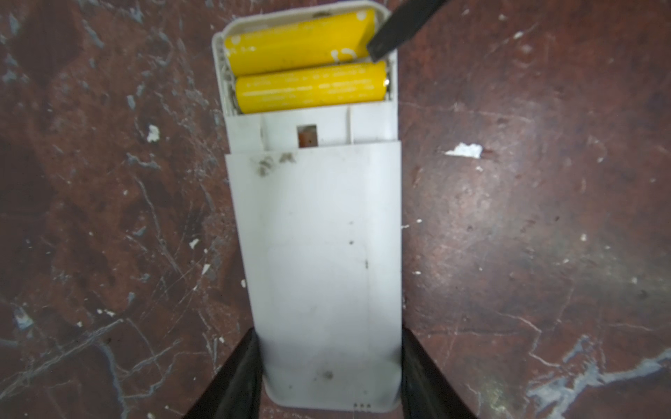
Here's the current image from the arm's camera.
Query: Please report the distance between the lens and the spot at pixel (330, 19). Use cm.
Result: about 6.2cm
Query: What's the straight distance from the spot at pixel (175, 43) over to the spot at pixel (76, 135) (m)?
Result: about 0.056m
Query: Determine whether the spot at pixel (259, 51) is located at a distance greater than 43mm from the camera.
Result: yes
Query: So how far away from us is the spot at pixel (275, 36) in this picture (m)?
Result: about 0.065m
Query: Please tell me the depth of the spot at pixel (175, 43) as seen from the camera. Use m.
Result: about 0.081m
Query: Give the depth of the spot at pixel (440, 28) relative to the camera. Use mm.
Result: about 72mm
